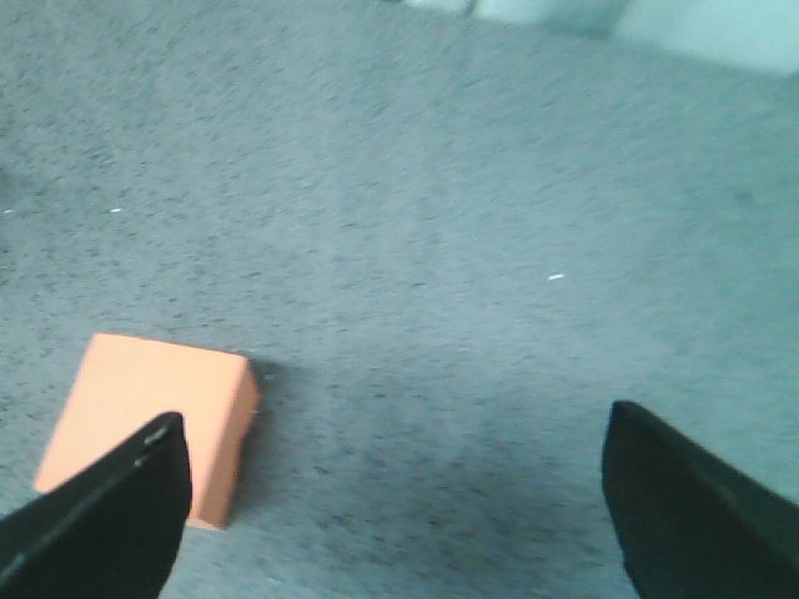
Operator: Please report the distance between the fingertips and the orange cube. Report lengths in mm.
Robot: 158 mm.
